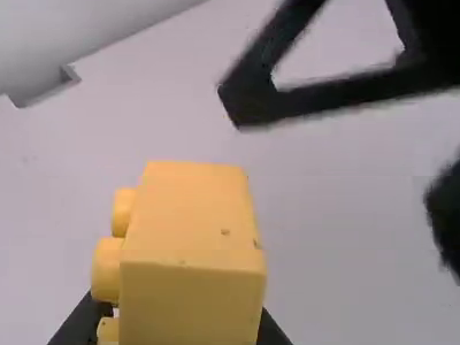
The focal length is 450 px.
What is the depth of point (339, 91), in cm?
13.1
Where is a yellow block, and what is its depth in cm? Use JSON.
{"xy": [181, 268], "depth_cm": 5.6}
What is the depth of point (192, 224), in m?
0.07
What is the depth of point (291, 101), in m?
0.13
